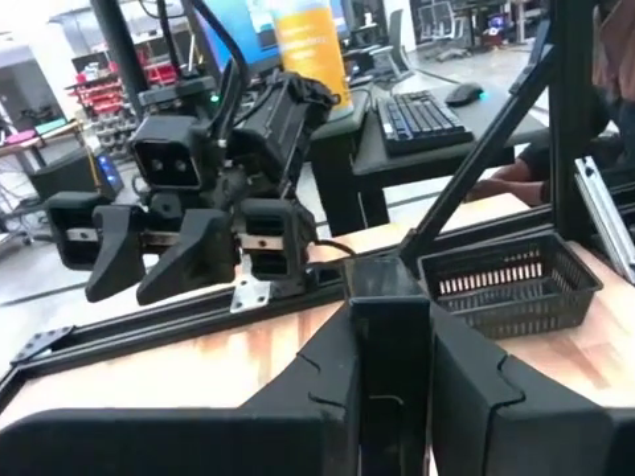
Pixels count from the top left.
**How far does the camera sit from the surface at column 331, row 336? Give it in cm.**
8.2 cm

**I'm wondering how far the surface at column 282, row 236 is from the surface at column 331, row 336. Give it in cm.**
23.9 cm

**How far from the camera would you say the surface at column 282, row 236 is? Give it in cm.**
31.9 cm

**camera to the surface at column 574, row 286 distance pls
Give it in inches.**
15.7 in

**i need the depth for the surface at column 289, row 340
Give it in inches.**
19.2 in

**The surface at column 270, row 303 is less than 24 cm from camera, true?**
no

